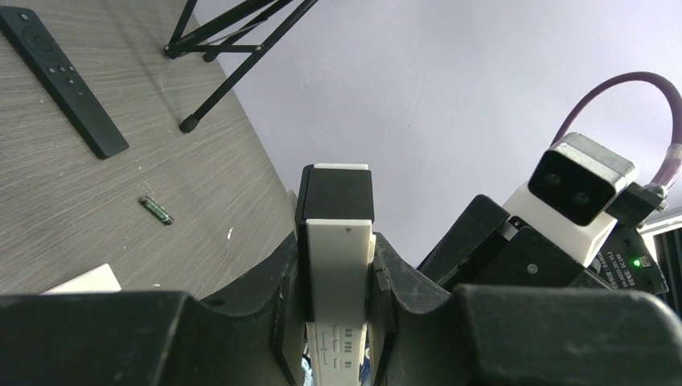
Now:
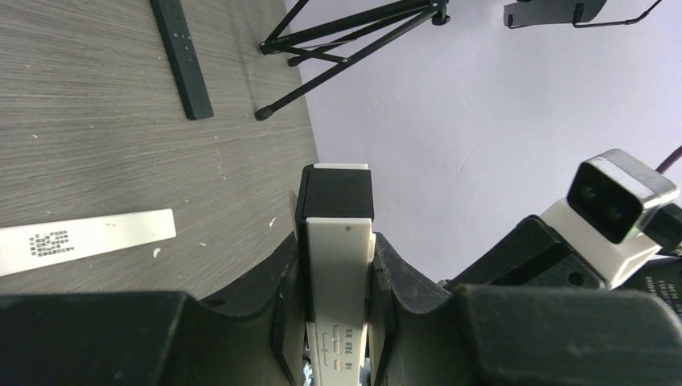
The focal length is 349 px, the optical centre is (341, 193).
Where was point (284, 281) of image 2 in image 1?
on the gripper
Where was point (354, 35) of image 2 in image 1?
[264, 15]
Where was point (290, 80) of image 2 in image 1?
[211, 76]
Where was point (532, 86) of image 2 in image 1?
[458, 26]
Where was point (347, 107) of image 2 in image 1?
[279, 90]
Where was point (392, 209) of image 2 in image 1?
hidden
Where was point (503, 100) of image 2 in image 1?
[433, 48]
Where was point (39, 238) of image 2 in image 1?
out of view
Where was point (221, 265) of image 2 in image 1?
hidden
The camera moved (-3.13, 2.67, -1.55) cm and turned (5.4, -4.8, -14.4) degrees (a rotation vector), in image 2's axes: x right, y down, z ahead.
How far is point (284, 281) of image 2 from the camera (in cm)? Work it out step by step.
Match in image 1: it moves with the camera, so can't triangulate
Estimated depth ~ 8.9 cm
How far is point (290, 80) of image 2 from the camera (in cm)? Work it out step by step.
Match in image 1: (211, 76)
Lens distortion: small
With the camera's turn undone = (211, 76) rotated by (-5.4, 4.8, 14.4) degrees = (273, 90)
Parallax in x = 273 - 290 = -17 px
Pixels from centre = 273 - 341 = -68 px
Depth = (focal length * move right - pixels from centre * move ahead) / parallax = (349 * (-3.13) - (-68) * (-1.55)) / (-17) = (-1092.37 - 105.4) / (-17) = -1197.77 / (-17) = 70.5 cm
